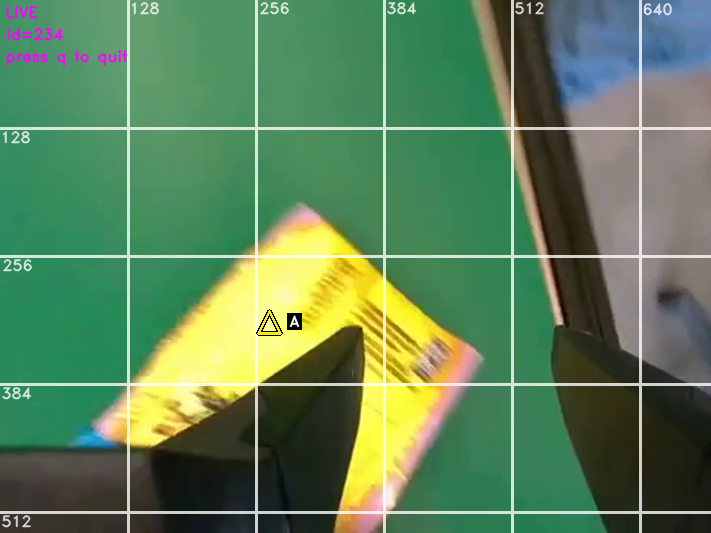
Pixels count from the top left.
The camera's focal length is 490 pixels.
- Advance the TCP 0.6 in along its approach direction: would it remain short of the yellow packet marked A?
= Yes
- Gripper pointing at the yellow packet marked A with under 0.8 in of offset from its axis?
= No
